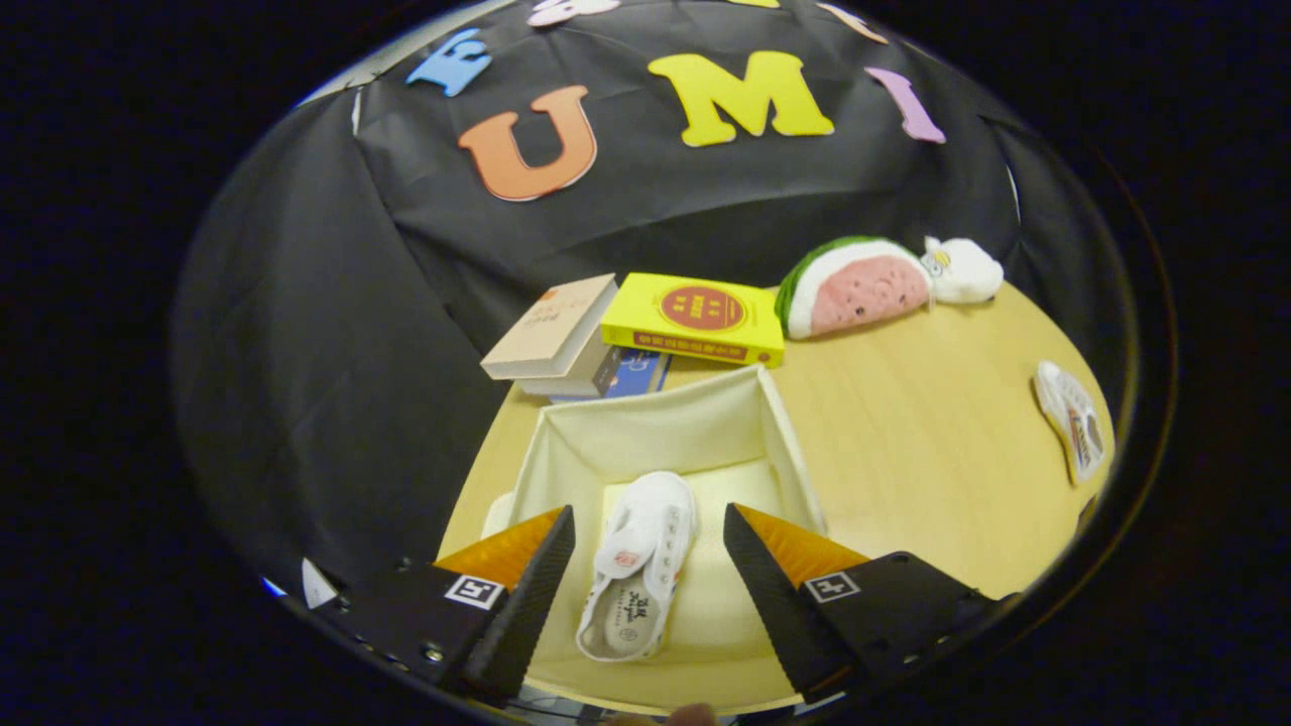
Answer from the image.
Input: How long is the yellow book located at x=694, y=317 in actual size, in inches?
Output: Somewhere around 10.4 in.
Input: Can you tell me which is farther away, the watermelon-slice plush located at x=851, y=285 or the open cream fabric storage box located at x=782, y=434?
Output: The watermelon-slice plush is more distant.
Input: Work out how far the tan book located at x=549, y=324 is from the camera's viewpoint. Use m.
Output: Roughly 0.510 m from the viewpoint.
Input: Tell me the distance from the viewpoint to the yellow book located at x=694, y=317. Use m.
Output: Somewhere near 0.467 m.
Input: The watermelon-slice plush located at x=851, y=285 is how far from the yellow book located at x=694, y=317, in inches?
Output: ~9.8 in
